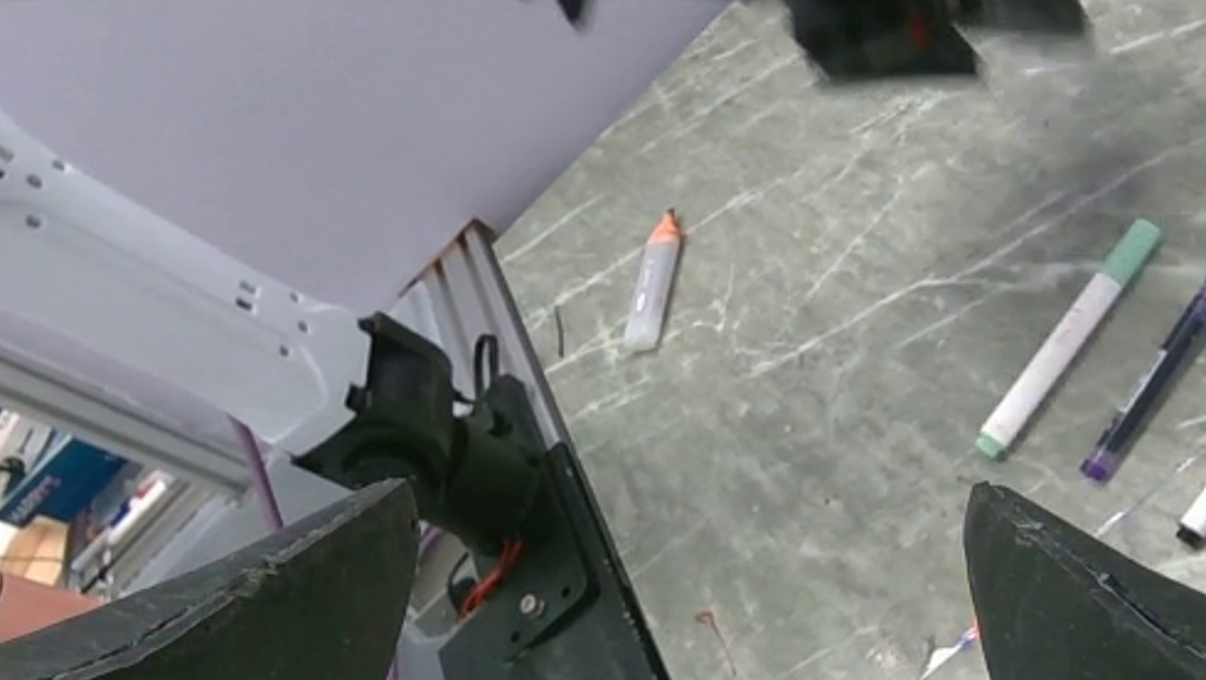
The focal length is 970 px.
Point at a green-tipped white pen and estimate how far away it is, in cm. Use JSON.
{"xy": [1059, 348], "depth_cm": 42.0}
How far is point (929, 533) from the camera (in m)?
0.423
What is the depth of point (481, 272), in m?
0.755
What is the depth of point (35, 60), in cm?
60.6
